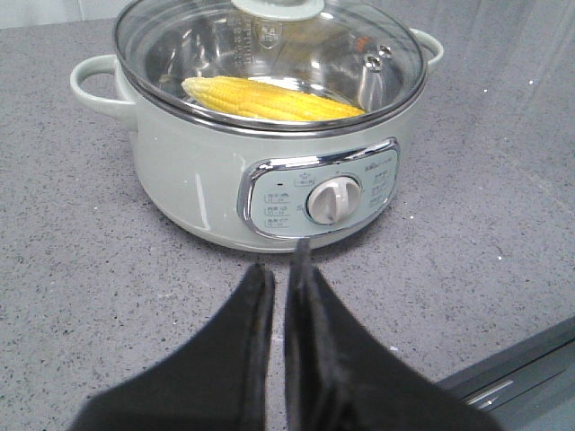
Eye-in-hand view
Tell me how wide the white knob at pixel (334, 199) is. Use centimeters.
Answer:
roughly 3.8 cm
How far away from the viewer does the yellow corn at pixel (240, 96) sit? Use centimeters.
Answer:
roughly 37.5 cm
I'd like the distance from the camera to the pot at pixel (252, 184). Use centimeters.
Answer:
roughly 28.5 cm
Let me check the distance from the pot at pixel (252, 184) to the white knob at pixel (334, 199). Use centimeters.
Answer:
roughly 5.4 cm
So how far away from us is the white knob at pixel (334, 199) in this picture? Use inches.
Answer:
roughly 11.3 in
